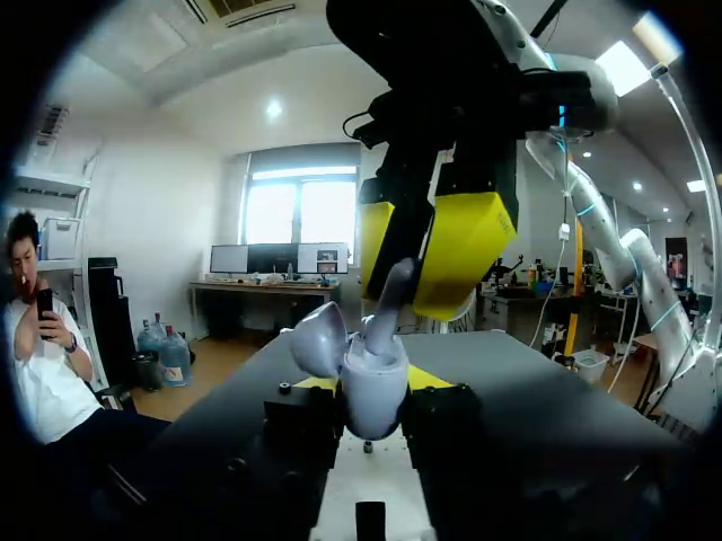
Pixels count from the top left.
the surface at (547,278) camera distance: 2.13 m
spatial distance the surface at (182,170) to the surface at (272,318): 2.15 m
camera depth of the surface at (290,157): 2.80 m
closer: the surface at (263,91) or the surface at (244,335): the surface at (263,91)
